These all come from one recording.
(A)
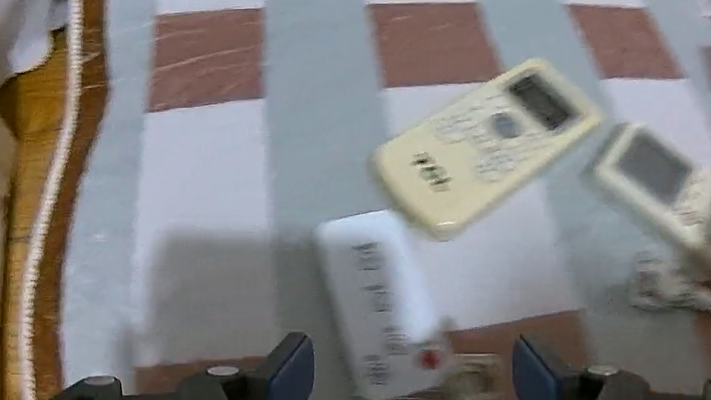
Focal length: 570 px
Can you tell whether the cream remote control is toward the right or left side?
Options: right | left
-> right
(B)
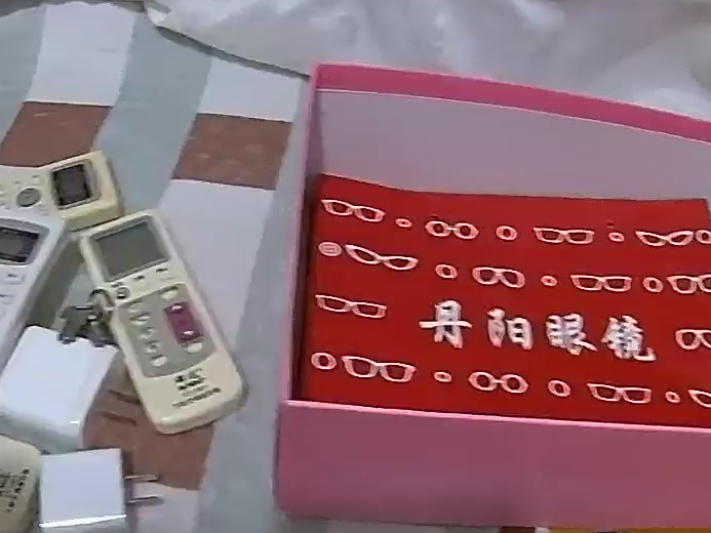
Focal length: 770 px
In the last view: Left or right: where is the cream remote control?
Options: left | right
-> left
